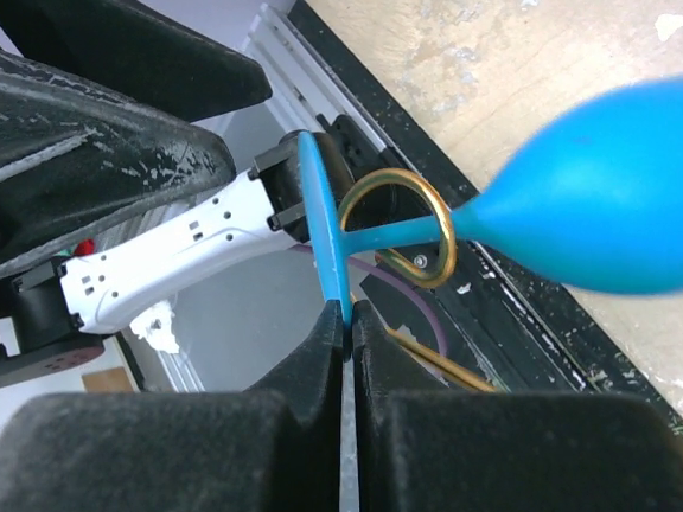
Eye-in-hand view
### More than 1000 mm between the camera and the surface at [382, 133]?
no

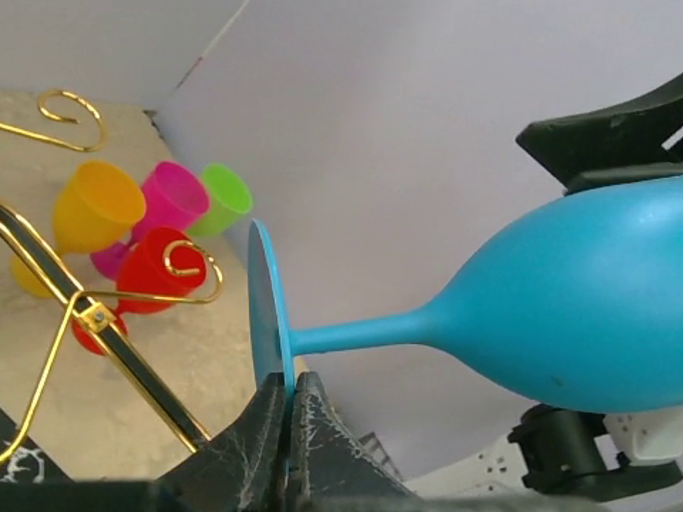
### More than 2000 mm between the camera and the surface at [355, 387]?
no

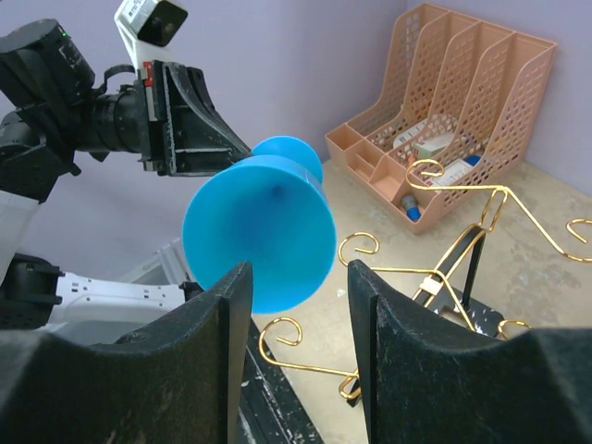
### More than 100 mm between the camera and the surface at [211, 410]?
no

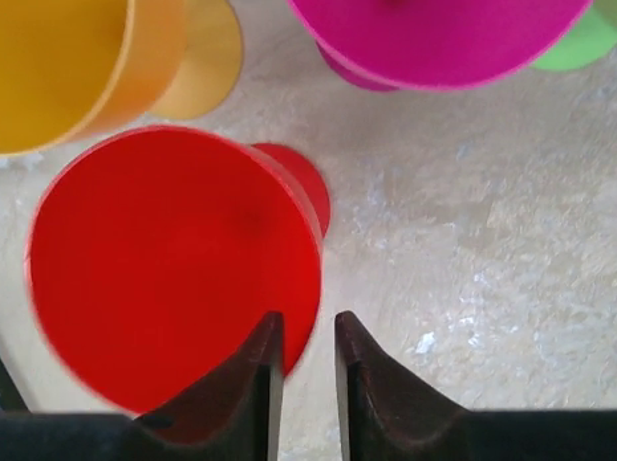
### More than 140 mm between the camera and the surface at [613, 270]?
yes

